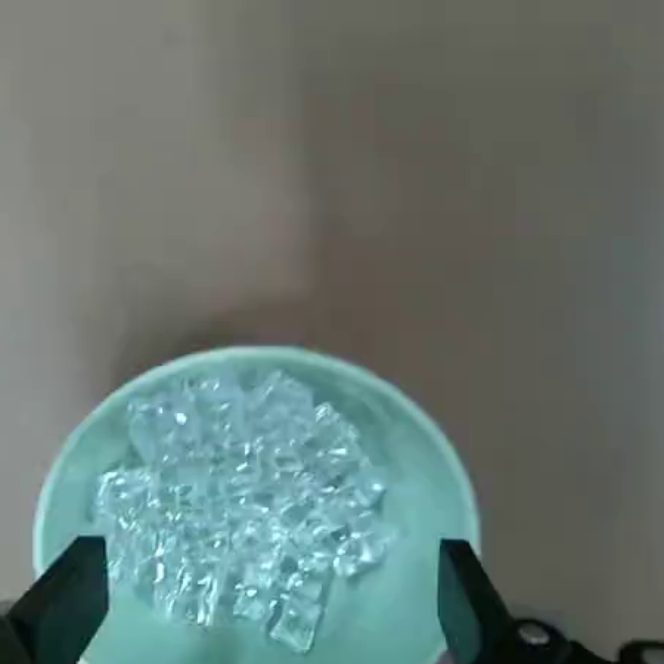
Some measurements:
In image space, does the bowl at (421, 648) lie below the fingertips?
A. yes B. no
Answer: A. yes
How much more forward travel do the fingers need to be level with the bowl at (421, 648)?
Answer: 0.8 inches
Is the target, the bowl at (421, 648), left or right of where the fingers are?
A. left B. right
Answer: B. right
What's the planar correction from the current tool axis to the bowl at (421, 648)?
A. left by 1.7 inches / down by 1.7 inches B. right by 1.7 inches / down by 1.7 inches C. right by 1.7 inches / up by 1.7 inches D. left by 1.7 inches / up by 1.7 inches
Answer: B. right by 1.7 inches / down by 1.7 inches
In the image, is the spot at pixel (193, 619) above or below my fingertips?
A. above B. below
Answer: B. below
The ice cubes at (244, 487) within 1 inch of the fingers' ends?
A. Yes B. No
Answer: B. No
